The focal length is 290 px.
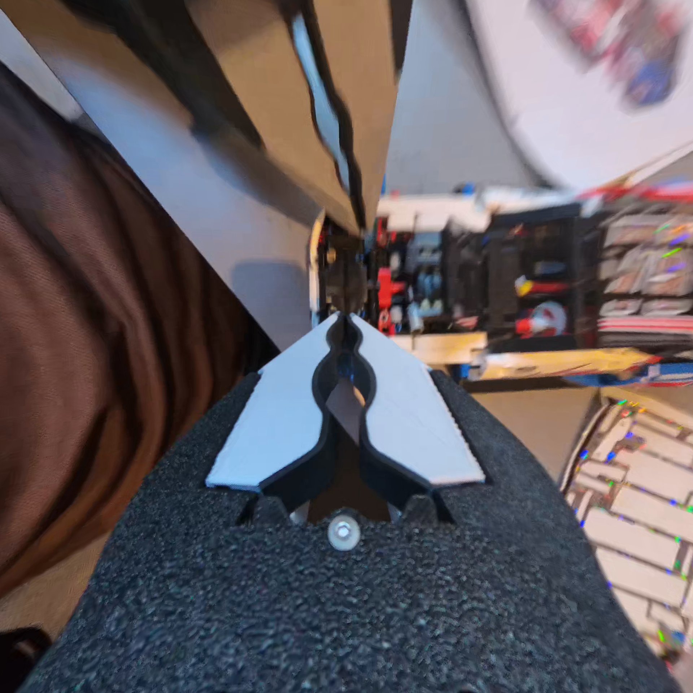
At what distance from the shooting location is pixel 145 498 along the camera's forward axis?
0.061 metres

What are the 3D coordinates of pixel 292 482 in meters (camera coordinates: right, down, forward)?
(-0.012, 0.031, 0.067)

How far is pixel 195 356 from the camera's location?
216 millimetres

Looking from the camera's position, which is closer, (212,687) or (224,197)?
(212,687)

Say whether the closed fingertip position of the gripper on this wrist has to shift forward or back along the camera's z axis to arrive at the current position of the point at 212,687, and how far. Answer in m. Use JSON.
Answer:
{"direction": "back", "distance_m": 0.116}

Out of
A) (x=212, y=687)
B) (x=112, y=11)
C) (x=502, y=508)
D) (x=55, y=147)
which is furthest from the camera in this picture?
(x=112, y=11)

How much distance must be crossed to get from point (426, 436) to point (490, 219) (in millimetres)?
138

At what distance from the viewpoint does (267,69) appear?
0.097 m

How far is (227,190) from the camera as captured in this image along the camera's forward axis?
193mm

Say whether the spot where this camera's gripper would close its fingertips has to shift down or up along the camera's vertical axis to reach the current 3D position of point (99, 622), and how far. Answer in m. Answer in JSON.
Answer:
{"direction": "down", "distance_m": 0.056}

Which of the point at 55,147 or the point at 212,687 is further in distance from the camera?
the point at 55,147

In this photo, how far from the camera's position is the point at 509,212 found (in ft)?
0.507

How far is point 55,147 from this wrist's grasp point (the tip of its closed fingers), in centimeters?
18.4

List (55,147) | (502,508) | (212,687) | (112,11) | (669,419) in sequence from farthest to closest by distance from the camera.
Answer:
(669,419) → (112,11) → (55,147) → (502,508) → (212,687)

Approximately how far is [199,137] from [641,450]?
1.269 feet

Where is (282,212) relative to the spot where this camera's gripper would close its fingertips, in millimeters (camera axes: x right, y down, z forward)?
(-43, -76, 44)

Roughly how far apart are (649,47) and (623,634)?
13.76 inches

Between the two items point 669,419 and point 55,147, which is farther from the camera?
point 669,419

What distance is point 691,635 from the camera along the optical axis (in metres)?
0.232

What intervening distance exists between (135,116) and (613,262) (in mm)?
290

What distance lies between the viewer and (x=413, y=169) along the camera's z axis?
20.1 cm

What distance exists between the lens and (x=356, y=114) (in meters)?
0.113

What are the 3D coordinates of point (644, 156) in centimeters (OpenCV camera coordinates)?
(21.5, -13.7, 21.0)

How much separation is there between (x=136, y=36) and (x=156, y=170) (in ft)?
0.273

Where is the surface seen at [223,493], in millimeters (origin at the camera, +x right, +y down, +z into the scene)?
(-26, 31, 62)

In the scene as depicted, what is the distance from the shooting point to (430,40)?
0.652 feet

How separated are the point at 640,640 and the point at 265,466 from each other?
69 millimetres
